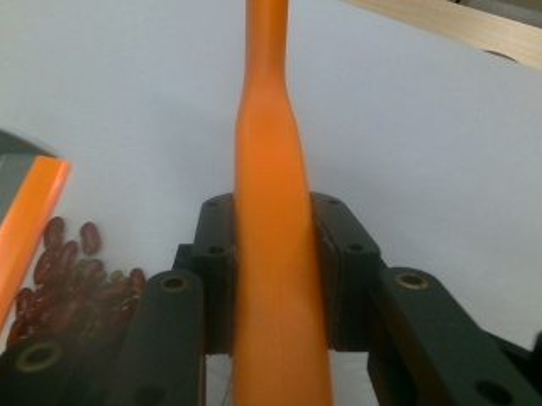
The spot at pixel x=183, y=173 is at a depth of 0.188 m.
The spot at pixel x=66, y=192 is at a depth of 0.175 m.
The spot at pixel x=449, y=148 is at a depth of 0.216 m.
